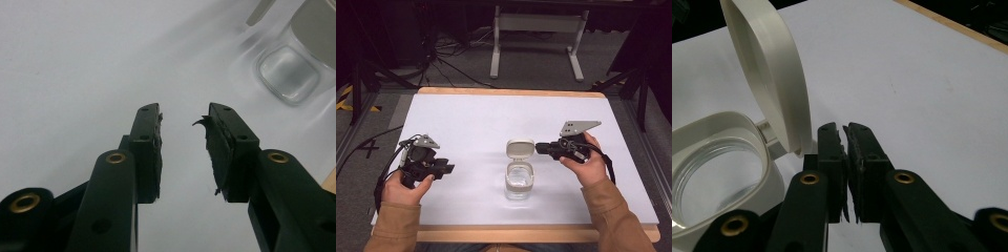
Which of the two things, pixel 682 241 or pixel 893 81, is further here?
pixel 893 81

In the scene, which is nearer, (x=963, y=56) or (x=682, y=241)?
(x=682, y=241)

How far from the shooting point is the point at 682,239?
0.103 m

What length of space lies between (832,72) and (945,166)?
195 mm

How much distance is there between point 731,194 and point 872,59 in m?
0.271

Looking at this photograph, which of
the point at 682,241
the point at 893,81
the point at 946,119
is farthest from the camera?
the point at 893,81

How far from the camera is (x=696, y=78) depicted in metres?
0.335

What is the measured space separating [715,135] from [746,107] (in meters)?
0.146

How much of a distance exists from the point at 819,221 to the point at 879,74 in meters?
0.301

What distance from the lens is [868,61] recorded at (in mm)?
353

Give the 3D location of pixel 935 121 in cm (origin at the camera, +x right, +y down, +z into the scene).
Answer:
(11.2, -0.6, 27.8)

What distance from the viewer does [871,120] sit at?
0.916 feet

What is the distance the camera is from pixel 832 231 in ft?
0.656

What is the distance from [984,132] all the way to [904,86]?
0.108 m

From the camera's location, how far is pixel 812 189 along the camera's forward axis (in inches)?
2.56

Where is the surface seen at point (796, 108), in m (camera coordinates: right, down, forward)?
(-0.017, -0.007, 0.089)

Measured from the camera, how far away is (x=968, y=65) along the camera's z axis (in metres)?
0.343

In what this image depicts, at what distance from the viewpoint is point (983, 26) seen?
4.696ft

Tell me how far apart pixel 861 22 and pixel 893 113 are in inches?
8.98

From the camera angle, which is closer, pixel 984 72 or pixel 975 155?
pixel 975 155

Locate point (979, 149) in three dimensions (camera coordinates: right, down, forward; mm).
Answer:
(148, 25, 254)

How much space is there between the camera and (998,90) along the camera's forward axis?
12.21 inches

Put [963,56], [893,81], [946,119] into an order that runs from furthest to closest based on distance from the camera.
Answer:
[963,56]
[893,81]
[946,119]
